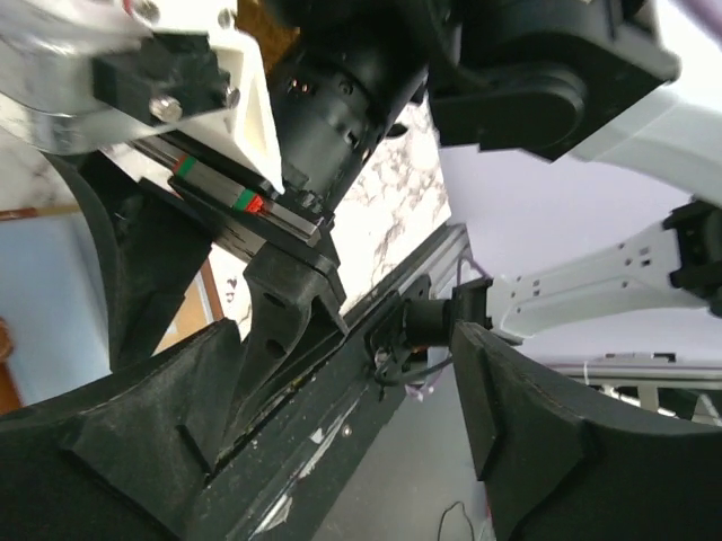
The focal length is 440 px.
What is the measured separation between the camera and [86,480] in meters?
0.067

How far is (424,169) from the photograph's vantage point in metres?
0.705

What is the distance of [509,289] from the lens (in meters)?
0.461

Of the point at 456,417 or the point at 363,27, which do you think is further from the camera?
the point at 456,417

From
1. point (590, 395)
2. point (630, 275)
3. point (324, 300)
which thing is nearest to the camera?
point (590, 395)

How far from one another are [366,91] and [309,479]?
34.7 centimetres

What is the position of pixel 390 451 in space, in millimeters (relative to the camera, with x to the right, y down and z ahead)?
(32, 212, 533)

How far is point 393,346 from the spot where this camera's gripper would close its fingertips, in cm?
40.4

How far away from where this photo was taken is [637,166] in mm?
204

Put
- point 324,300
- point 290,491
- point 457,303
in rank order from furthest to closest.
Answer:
point 457,303 → point 290,491 → point 324,300

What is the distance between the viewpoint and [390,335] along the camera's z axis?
545 millimetres

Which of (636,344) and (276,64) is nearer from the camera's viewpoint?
(276,64)

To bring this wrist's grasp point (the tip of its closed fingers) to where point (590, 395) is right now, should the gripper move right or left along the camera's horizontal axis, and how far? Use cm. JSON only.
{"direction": "right", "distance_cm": 5.0}

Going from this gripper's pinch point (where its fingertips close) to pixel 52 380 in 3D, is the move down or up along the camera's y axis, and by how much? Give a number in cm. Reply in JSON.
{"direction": "down", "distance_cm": 3.7}

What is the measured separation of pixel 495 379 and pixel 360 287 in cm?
41.0

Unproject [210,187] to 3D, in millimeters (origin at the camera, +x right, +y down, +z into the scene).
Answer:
(-48, -27, 137)

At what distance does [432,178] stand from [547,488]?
2.269 ft

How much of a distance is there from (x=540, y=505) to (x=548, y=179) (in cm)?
72.4

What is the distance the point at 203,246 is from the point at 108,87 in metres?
0.148

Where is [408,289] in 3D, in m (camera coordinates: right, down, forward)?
(0.061, 0.018, 0.608)

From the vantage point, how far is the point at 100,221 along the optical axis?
0.169 m

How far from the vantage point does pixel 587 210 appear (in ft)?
2.341

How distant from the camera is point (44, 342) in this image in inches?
9.11

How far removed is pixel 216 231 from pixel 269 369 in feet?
0.208

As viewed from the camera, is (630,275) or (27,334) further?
(630,275)

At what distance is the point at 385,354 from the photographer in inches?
20.86

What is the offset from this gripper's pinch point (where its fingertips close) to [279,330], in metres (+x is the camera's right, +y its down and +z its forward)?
(-0.023, 0.000, 0.005)
